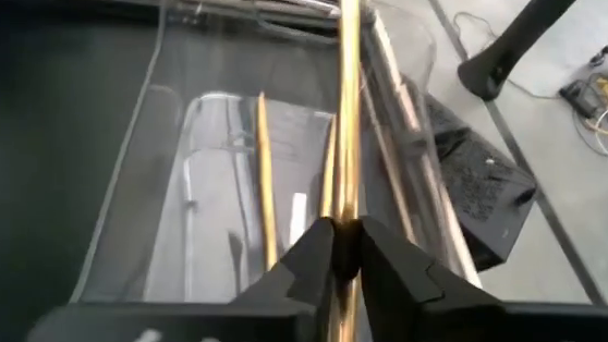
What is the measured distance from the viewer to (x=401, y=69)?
35.9cm

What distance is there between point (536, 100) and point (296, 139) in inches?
86.42

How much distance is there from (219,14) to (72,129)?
0.169m

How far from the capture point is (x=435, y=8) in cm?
223.8

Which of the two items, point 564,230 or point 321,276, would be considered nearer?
point 321,276

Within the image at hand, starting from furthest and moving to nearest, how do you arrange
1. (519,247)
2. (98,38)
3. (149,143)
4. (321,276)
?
(519,247) → (98,38) → (149,143) → (321,276)

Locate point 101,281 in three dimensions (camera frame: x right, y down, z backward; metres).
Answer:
(-0.118, 0.065, -0.207)

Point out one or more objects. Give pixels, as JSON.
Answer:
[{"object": "slim gold knife", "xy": [345, 95]}, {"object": "clear knife tray", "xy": [219, 182]}]

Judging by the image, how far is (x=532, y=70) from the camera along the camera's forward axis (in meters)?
2.105

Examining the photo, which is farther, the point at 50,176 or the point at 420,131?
the point at 420,131

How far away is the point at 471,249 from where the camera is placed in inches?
25.65

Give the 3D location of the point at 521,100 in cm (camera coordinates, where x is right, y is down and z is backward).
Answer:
(121.6, -39.2, -195.0)

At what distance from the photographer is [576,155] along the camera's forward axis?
182.2 centimetres

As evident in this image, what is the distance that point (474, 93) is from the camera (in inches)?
73.30

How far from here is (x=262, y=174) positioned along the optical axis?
10.59 inches

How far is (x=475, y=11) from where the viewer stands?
2327 millimetres

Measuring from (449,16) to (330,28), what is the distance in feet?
7.259

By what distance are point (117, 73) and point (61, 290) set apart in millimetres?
170
